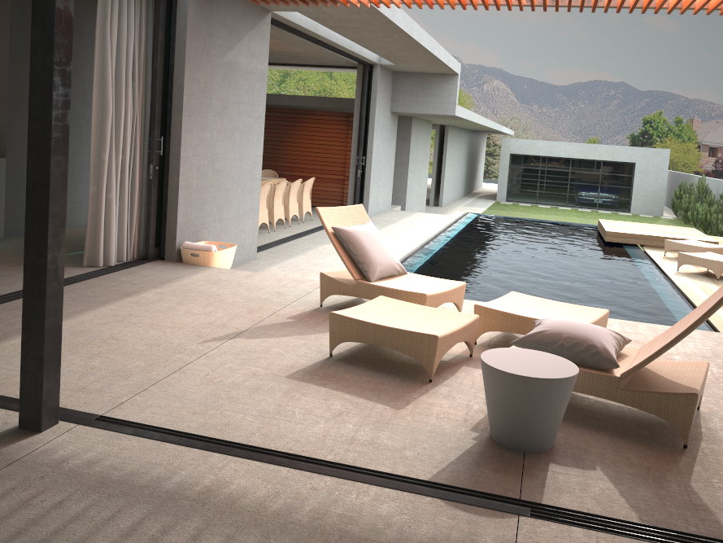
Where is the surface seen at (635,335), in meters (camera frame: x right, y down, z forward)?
(2.21, 0.51, 5.93)

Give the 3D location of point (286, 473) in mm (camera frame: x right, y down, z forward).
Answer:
(-315, 839, 3107)

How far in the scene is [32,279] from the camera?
3176 mm

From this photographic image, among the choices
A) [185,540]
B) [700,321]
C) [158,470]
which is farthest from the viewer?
[700,321]

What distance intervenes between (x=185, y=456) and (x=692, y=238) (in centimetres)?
1300

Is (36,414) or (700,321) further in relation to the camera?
(700,321)

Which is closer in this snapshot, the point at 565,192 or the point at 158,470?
the point at 158,470

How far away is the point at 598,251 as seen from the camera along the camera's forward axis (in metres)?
13.0

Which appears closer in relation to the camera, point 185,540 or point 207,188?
point 185,540

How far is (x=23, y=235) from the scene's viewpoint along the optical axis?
825 centimetres

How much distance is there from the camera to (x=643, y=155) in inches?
1169

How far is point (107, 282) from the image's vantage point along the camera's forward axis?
6.37 m

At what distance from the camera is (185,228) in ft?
25.0

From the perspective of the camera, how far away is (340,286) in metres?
5.92

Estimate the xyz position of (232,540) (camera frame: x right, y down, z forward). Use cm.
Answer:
(-45, 93, 259)

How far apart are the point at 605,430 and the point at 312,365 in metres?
1.73

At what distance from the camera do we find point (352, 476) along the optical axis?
10.2ft

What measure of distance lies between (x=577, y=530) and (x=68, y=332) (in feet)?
11.4

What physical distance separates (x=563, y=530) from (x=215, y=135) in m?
6.21

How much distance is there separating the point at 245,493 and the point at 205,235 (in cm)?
548

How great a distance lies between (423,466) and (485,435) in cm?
54

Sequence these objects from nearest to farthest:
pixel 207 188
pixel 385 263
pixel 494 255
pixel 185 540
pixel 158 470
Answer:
pixel 185 540 < pixel 158 470 < pixel 385 263 < pixel 207 188 < pixel 494 255

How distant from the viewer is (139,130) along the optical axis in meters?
7.14
